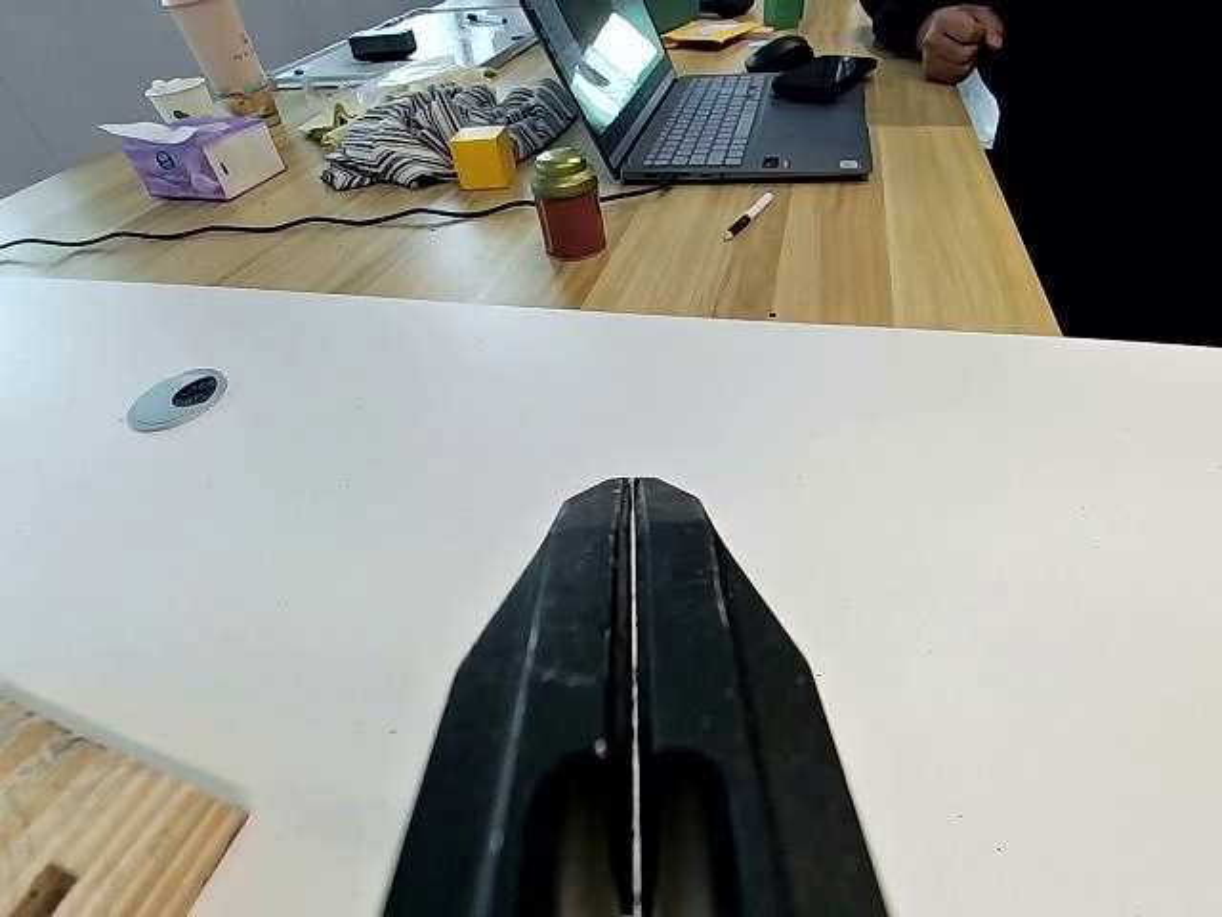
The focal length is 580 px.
Query: open gripper how much for the small tin (mm)?
Result: 52
Query: Determine whether the small tin or the laptop is closer to the camera.
Result: small tin
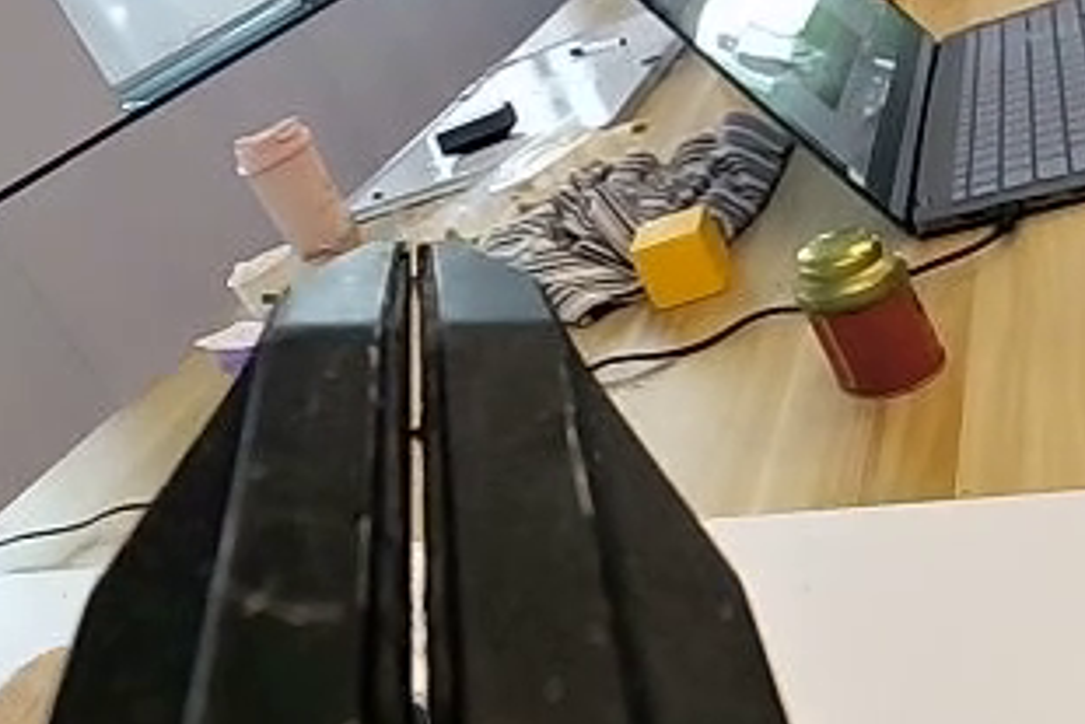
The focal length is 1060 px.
Query: Determine whether the yellow block or the gold-lidded jar is closer to the camera.
Result: gold-lidded jar
